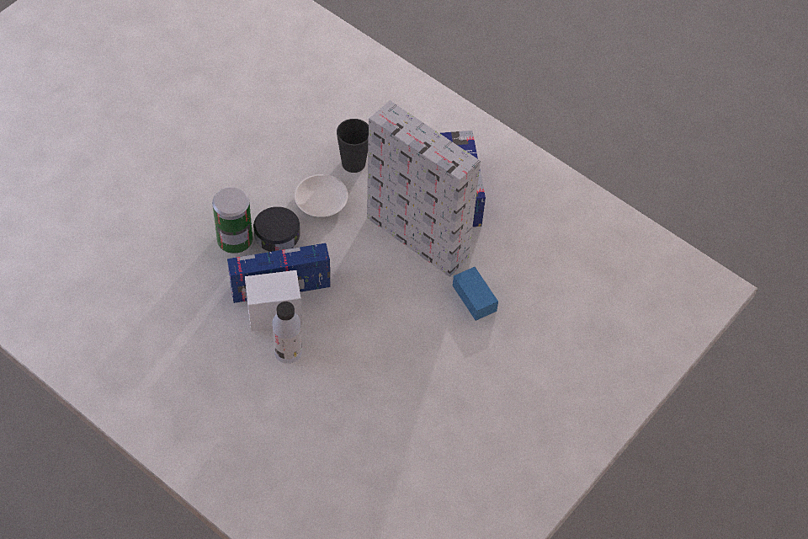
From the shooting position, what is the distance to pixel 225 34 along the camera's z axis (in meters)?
2.962

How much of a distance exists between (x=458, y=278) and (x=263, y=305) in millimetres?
360

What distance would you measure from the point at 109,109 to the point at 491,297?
2.822 feet

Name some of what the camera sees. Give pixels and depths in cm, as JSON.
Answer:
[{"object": "box", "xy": [270, 296], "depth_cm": 250.3}]

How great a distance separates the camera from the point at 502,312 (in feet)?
8.547

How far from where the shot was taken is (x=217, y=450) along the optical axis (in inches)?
95.73

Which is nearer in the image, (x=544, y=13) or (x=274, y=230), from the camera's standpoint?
(x=274, y=230)

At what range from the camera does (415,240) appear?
264.1 centimetres

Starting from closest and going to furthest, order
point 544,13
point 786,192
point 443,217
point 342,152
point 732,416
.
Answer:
point 443,217, point 342,152, point 732,416, point 786,192, point 544,13

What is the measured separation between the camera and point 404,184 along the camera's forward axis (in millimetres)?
2535

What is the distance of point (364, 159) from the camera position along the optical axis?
9.011ft

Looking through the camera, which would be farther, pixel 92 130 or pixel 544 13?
pixel 544 13

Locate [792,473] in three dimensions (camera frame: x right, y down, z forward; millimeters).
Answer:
(888, 467, 3301)

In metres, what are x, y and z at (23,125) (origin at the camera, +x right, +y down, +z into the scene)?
(-0.739, -0.279, 2.810)

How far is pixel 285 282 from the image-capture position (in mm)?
2520

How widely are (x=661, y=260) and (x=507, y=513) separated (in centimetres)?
59.8

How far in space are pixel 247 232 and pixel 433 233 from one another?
339 mm

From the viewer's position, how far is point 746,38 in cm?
406.1
